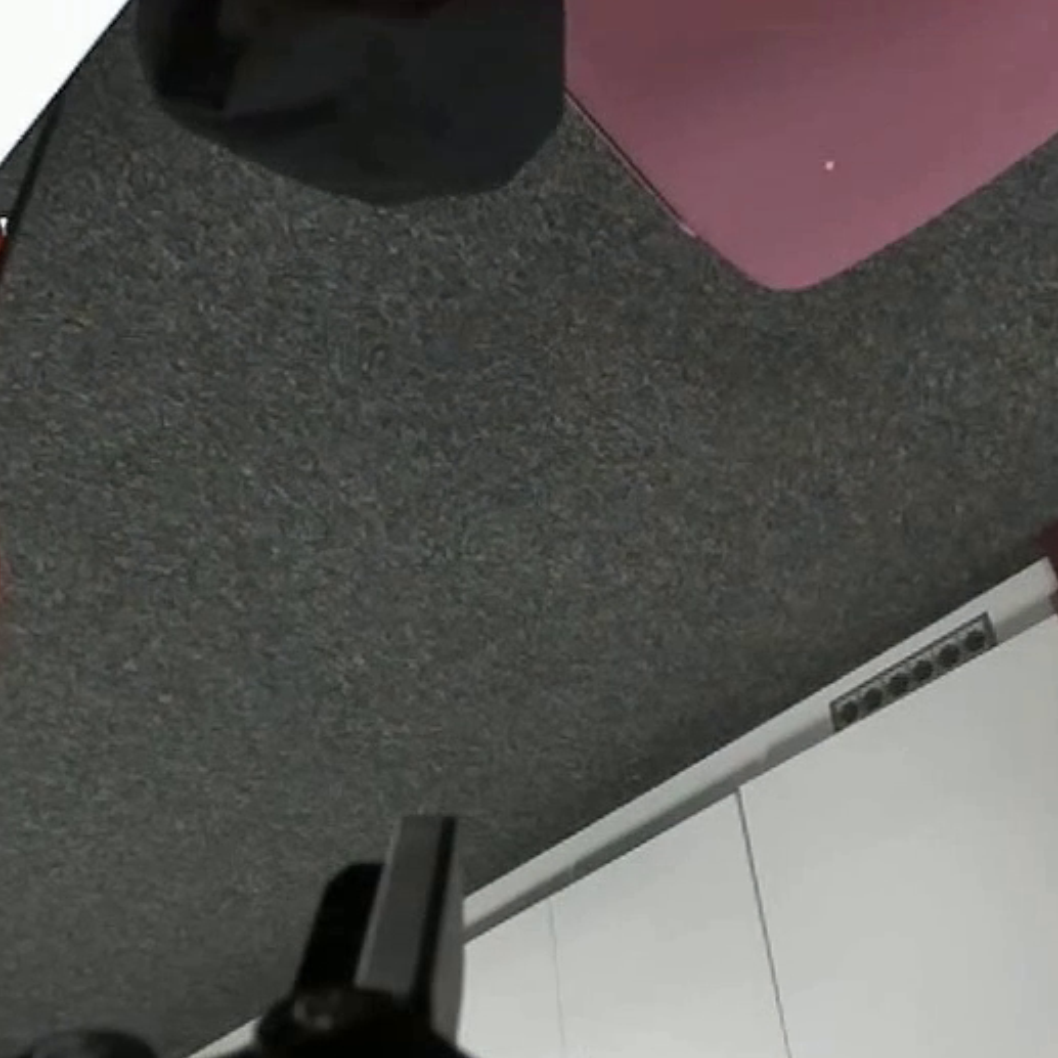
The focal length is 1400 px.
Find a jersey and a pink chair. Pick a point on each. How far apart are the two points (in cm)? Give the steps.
Jersey: pixel (363, 78), depth ≈ 63.6 cm
Pink chair: pixel (878, 119), depth ≈ 103.8 cm
Gap in the image plane ≈ 35.6 cm
Depth gap = 103.8 − 63.6 = 40.2 cm
Straight-line distance = √(gap in the image plane² + depth gap²) = √(35.6² + 40.2²) = 53.7 cm
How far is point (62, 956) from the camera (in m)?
2.922
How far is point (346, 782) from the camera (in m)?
2.508
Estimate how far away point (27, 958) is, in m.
2.905
